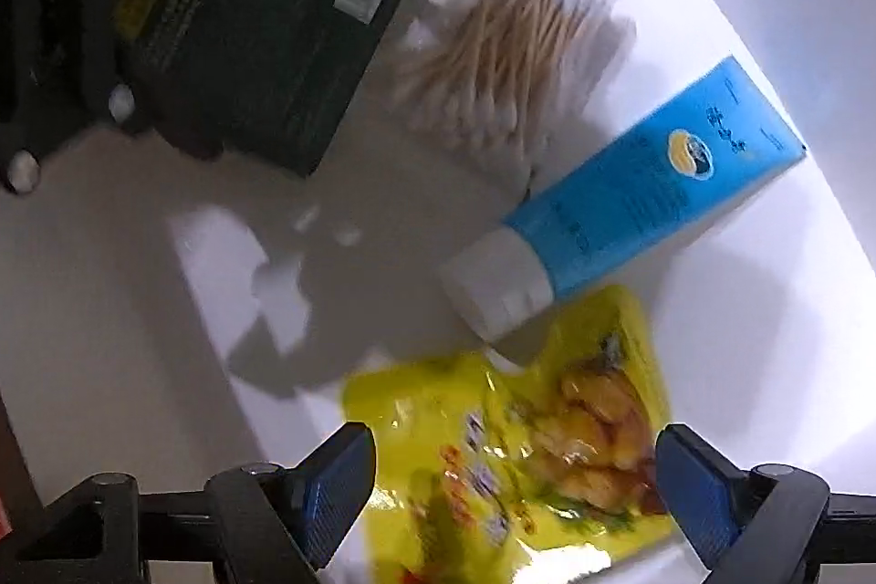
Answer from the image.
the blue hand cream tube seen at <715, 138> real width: 3.1 centimetres
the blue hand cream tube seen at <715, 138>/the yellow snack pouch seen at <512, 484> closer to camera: the yellow snack pouch
